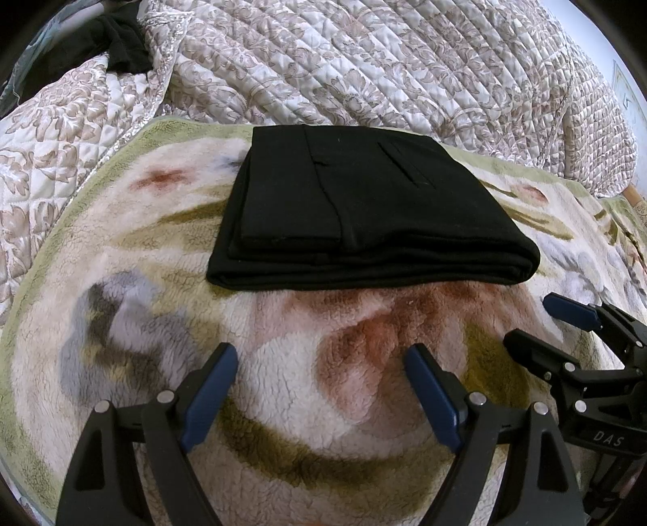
Q: Determine whether the spot at (435, 347) or the spot at (250, 105) is closer to the camera. Answer in JSON.
A: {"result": "spot at (435, 347)"}
Q: How far from the camera would you say the spot at (374, 356) is? Use mm. Answer in JSON.
A: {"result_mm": 113}
Q: Can you tell how far the spot at (345, 262) is from the camera? Use mm. Answer in JSON.
A: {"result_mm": 129}
Q: What distance separates the spot at (413, 412) from the camera? Use mm. Answer in JSON.
A: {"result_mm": 95}
Q: what is distance between the spot at (306, 144) and the spot at (250, 105)
Use mm. Answer in JSON.
A: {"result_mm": 214}
